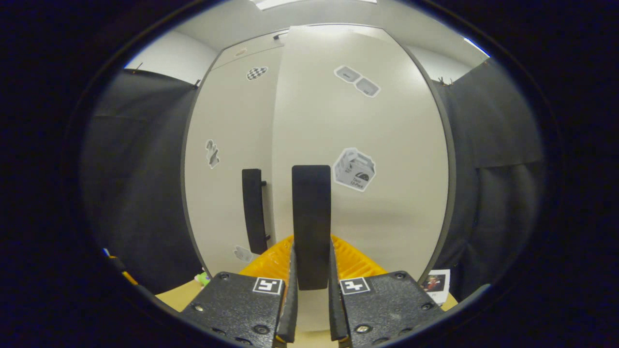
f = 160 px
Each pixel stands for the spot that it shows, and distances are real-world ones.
Straight-line distance, pixel <327, 102> to pixel <187, 194>: 13.4 inches.
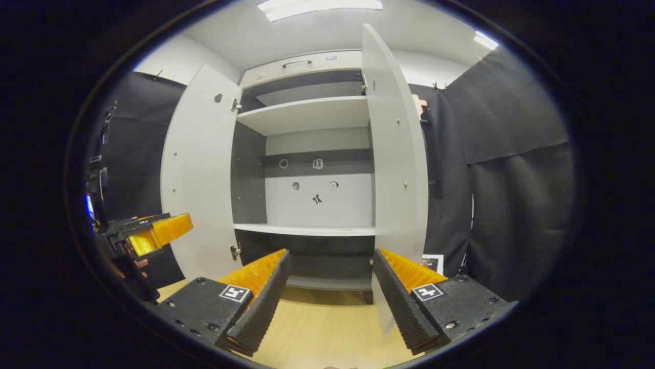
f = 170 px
Straight-line distance, pixel <455, 255> to pixel <432, 250>: 9.5 inches.
